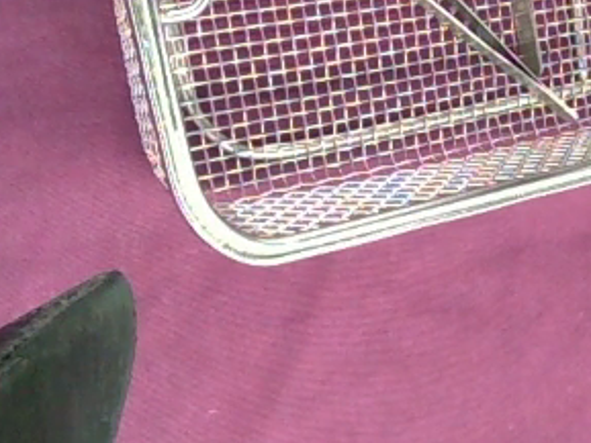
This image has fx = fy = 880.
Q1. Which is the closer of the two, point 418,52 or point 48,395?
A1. Point 48,395

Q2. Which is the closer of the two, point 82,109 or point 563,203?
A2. Point 82,109

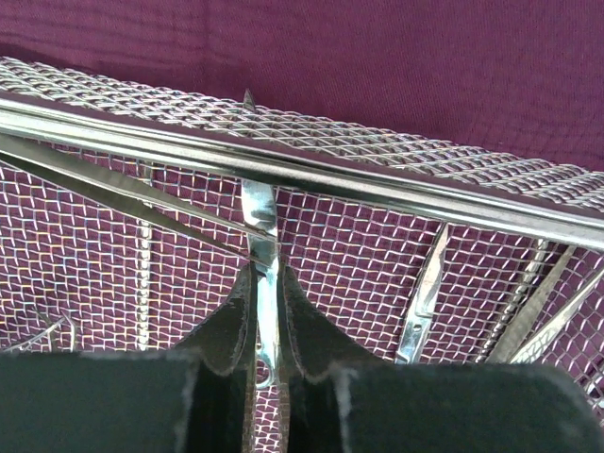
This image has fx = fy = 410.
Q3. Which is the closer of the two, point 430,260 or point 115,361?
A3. Point 115,361

